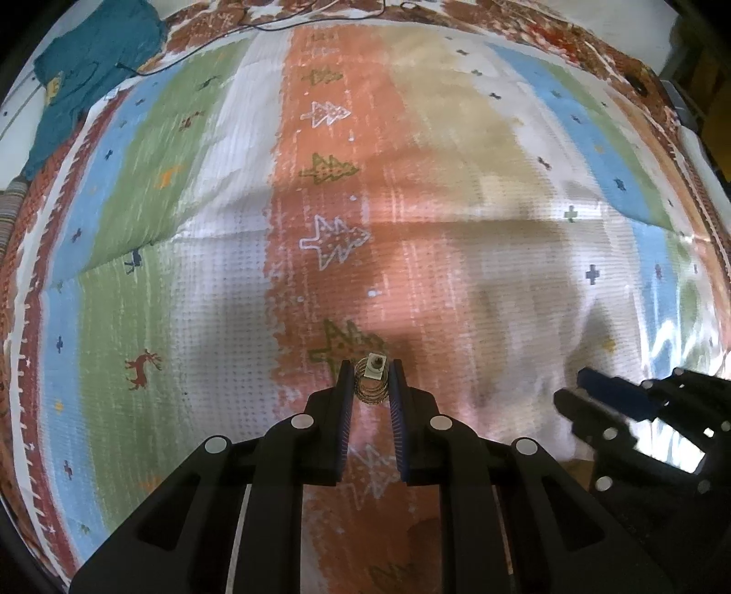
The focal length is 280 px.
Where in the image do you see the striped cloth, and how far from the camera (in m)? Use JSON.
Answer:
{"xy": [228, 255], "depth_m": 0.156}

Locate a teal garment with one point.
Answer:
[87,73]

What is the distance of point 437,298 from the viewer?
16.2 centimetres

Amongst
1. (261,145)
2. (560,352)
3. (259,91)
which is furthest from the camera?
(259,91)

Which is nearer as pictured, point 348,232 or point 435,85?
point 348,232

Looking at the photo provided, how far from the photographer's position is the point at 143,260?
15.0 cm

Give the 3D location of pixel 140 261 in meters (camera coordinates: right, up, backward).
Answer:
(-0.165, 0.029, -0.150)

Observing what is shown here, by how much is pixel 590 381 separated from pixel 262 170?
25.9 cm

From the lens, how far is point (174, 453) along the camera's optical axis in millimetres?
119

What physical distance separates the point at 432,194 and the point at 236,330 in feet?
0.50

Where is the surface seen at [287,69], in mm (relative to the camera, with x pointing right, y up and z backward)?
(-93, 259, -223)

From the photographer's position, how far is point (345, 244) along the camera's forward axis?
0.548 ft

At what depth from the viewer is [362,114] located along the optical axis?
205 mm

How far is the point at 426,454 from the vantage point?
0.07 meters

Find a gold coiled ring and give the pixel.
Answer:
(371, 385)

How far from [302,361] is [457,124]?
0.23 m

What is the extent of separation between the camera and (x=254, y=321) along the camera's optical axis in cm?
14.8

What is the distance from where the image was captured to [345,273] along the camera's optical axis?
16.2 centimetres

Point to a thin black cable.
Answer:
[264,29]

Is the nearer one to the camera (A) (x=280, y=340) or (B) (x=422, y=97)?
(A) (x=280, y=340)

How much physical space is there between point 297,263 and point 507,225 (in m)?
0.14
